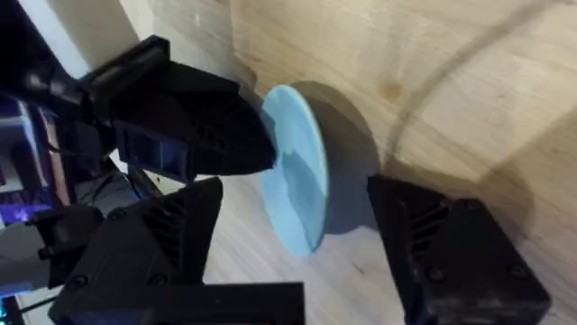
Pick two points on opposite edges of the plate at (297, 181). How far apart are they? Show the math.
Actual size ≈ 11.3 cm
Edges: (293, 88), (293, 254)
Size in pixels = 254 - 88 = 166 px
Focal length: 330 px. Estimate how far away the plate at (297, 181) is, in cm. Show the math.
Depth = focal length × actual size / size in pixels = 330 × 11.3 / 166 = 22.5 cm
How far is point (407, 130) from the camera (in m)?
0.181
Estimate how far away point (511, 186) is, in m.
0.153
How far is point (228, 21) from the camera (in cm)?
26.2
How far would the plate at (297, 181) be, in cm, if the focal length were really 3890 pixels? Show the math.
Depth = focal length × actual size / size in pixels = 3890 × 11.3 / 166 = 264.8 cm
